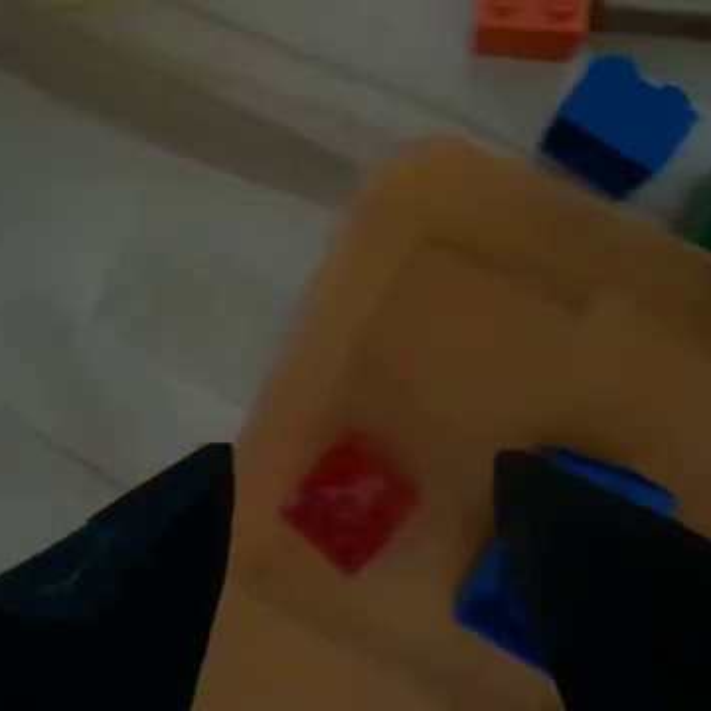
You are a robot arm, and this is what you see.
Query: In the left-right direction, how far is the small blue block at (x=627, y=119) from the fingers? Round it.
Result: About 3 in to the right, I think.
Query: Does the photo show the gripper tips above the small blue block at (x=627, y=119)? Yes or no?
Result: No.
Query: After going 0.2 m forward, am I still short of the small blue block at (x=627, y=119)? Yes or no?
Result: no
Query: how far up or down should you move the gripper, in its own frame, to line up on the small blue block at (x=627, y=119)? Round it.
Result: Move the gripper 2 in up.
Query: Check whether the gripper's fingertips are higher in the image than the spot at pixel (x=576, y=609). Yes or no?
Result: Yes.
